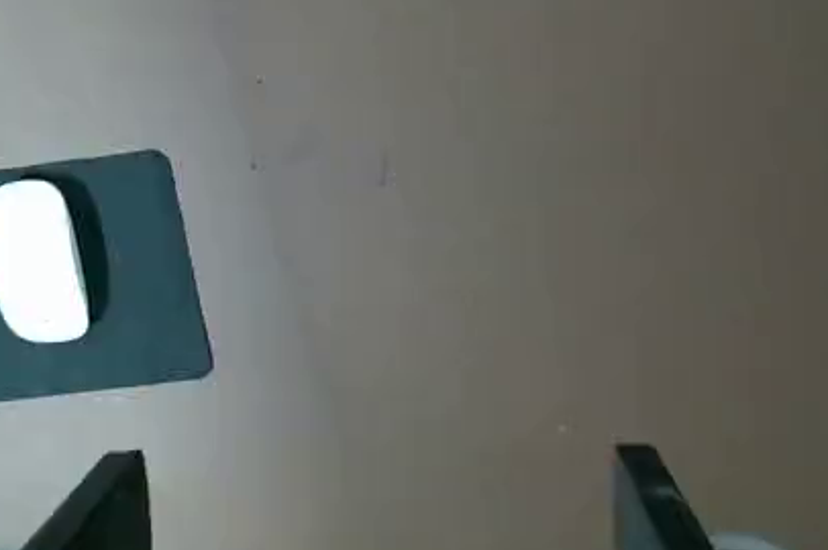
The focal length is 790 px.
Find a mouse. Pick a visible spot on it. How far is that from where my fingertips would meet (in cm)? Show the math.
Where the fingertips would meet: pixel (387, 453), depth ≈ 15.6 cm
Mouse: pixel (33, 263), depth ≈ 51.6 cm
Forward = object depth − fingertip depth = 51.6 − 15.6 = 36.0 cm
Right of the fingertips ≈ -25.2 cm
Down from the fingertips ≈ 0.3 cm
Straight-line distance = √(forward² + right² + down²) = √(36.0² + (-25.2)² + 0.3²) = 43.9 cm
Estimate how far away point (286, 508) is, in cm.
57.3
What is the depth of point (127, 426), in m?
0.561
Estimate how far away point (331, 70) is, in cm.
50.7
